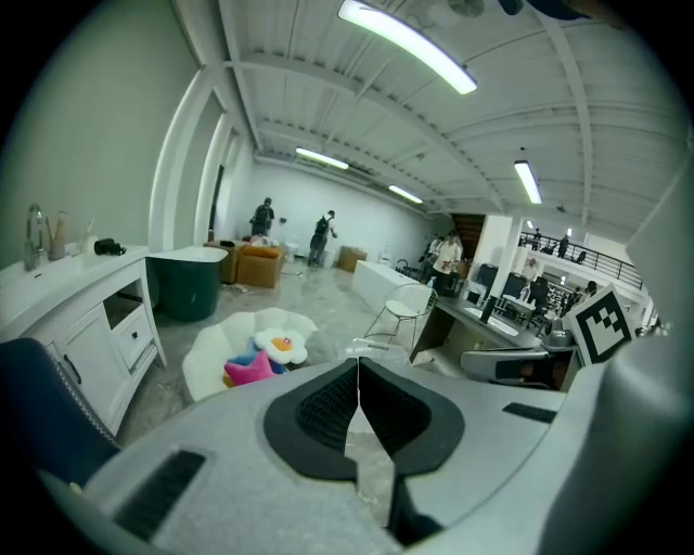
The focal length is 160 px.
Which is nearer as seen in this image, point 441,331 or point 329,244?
point 441,331

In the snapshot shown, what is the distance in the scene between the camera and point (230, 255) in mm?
1881

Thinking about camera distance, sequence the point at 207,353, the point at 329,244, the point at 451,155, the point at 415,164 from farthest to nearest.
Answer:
the point at 329,244
the point at 415,164
the point at 451,155
the point at 207,353

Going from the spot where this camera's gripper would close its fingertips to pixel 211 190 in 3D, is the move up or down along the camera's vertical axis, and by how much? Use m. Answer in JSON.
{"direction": "up", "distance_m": 1.337}

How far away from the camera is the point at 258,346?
824 mm

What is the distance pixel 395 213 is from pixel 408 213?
1.927 feet

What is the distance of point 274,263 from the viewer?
2260 mm

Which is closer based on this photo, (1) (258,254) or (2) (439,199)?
(1) (258,254)

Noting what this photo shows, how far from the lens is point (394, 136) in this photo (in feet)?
7.36

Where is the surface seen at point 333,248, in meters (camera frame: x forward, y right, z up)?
(5.060, -0.615, 0.890)

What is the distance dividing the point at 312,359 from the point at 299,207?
4373 millimetres

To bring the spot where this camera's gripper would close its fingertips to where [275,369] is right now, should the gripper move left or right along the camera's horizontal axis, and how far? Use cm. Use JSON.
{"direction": "left", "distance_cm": 45.0}

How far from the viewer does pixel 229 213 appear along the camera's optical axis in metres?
2.71

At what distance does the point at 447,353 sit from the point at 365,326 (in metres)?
0.98

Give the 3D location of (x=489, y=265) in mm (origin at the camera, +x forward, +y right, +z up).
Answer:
(3573, 3580, 317)

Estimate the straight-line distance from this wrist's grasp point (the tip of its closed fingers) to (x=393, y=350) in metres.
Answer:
1.31

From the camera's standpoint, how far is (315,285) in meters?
2.96

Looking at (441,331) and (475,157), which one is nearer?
(441,331)

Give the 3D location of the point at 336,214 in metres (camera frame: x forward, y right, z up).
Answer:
(4.746, -0.494, 1.907)

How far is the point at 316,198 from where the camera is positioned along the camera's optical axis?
4.40 metres

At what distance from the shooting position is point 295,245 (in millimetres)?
4161

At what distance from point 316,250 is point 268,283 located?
6.924 feet

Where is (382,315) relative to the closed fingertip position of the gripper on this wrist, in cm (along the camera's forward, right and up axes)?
(225.3, 42.2, -52.3)

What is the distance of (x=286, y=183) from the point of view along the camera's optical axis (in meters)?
3.97

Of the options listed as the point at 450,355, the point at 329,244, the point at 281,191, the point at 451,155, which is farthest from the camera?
the point at 329,244

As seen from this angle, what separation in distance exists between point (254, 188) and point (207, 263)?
3.84 m

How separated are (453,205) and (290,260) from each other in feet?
16.85
